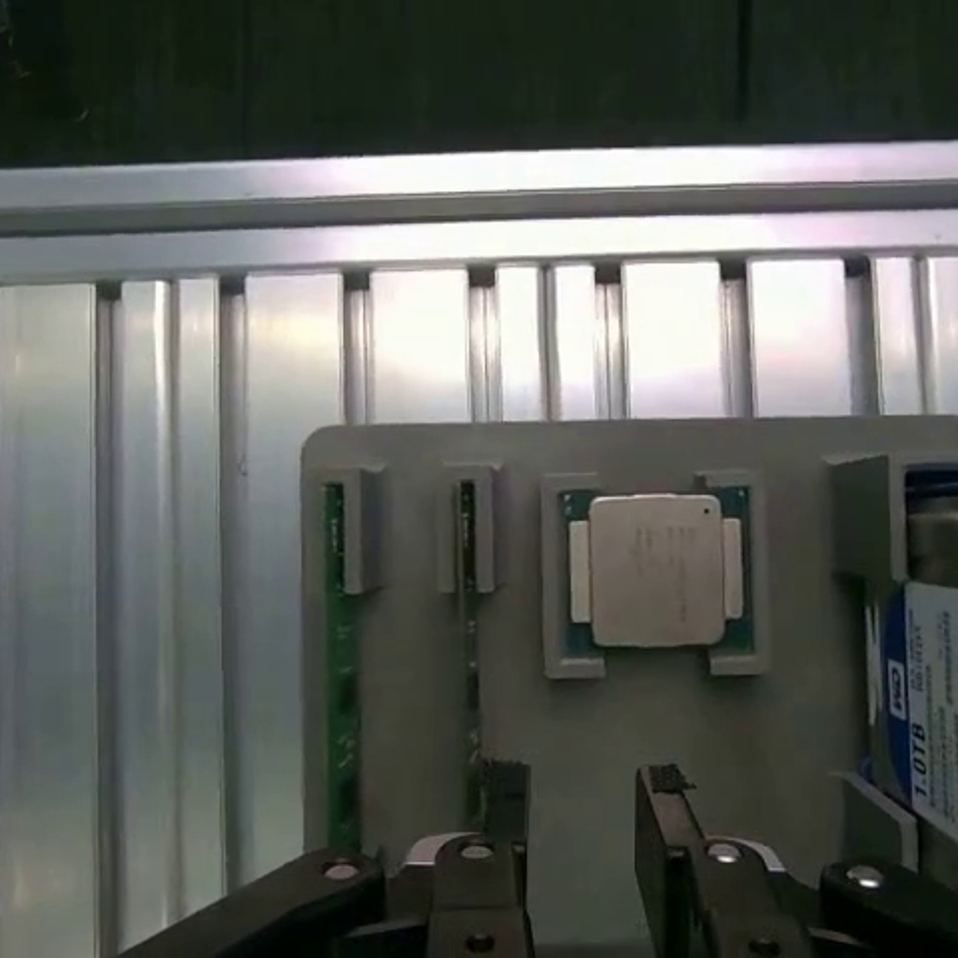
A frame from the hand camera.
- object width the square silver processor at (655,549): 37mm
- depth to the square silver processor at (655,549): 222mm
